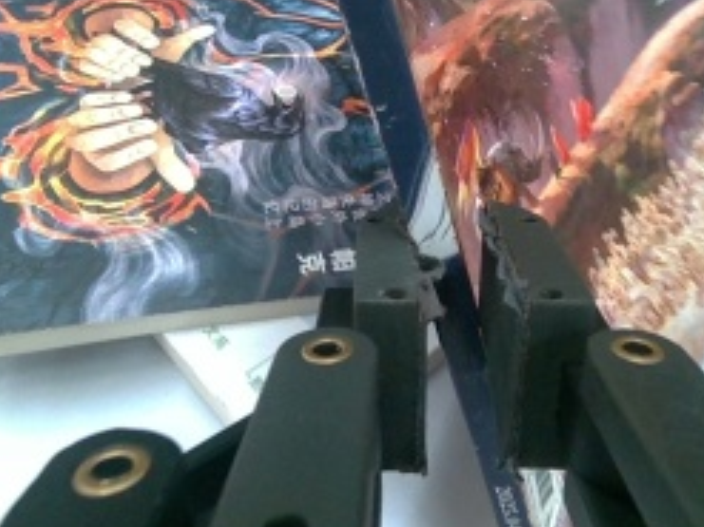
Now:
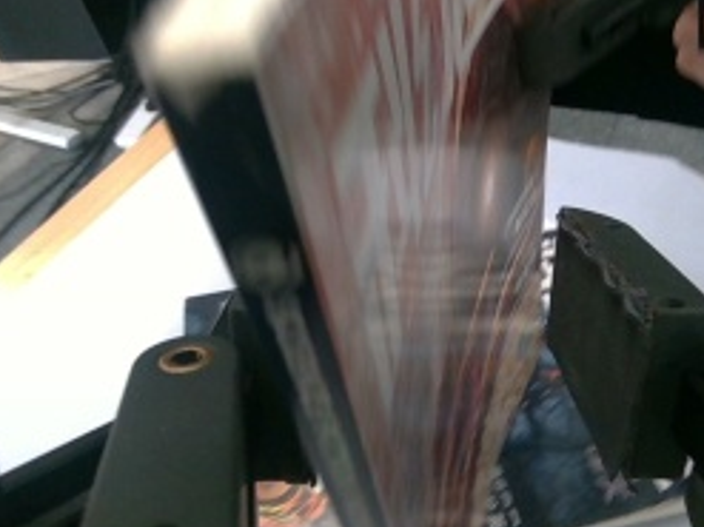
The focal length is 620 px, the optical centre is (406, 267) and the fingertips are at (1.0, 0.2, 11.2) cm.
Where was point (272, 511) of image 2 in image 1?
[107, 207]
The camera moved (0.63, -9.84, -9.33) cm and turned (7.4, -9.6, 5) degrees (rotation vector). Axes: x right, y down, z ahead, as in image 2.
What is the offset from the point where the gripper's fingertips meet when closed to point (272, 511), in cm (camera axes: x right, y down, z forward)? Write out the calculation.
Match in image 1: (107, 207)
Lens distortion: small
Corrected for the turn = (107, 207) rotated by (-7.4, 9.6, -5) degrees = (226, 309)
Parallax in y = 309 − 511 = -202 px
Pixels from centre = 309 − 267 = 42 px
Depth = (focal length × move down − pixels from centre × move ahead) / parallax = (620 × (-9.84) − 42 × (-9.33)) / (-202) = (-6100.8 − (-391.86)) / (-202) = -5708.94 / (-202) = 28.3 cm
Right of the camera = (x − centre x) × depth / focal length = (272 − 406) × 28.3 / 620 = -6.1 cm
Down from the camera = (y − centre y) × depth / focal length = (511 − 267) × 28.3 / 620 = 11.1 cm
Offset = (right, down, depth) − fingertips = (-6.1, 11.1, 28.3) − (1.0, 0.2, 11.2) = (-7.1, 10.9, 17.1) cm
If I closed now, would that point be between the fingertips? no
